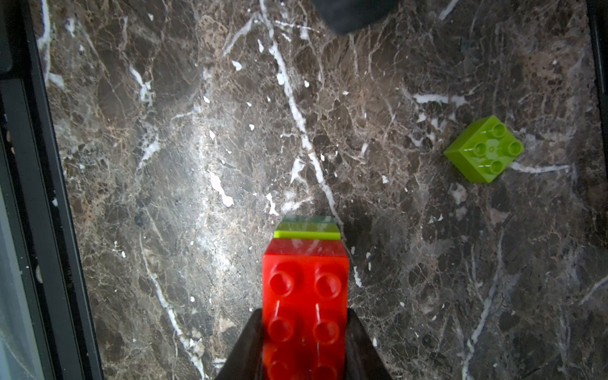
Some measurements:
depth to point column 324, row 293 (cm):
7
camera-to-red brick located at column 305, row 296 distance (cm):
8
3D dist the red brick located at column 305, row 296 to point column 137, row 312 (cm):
20
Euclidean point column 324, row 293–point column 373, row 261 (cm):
12
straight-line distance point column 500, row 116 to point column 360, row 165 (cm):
11
